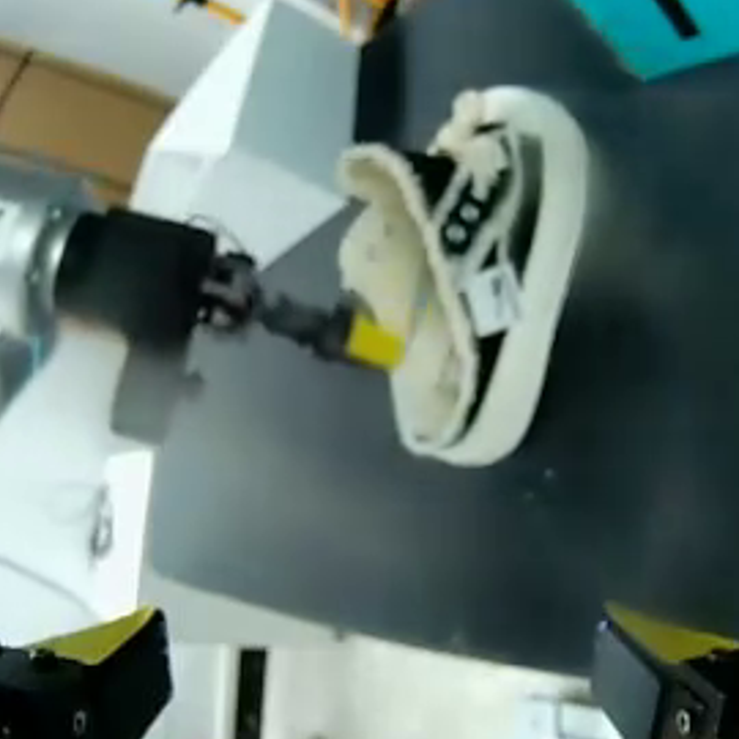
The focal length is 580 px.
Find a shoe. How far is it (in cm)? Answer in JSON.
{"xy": [458, 253], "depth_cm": 30.2}
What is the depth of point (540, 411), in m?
0.338
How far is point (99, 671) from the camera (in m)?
0.078
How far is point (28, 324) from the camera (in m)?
0.260
